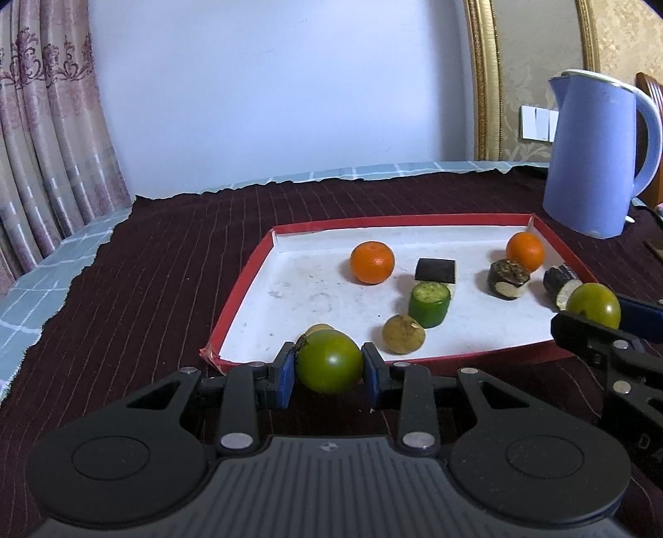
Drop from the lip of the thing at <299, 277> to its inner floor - 0.031 m
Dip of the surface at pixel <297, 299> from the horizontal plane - 1 deg
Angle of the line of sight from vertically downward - 56 deg
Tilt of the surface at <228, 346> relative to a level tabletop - 71 deg
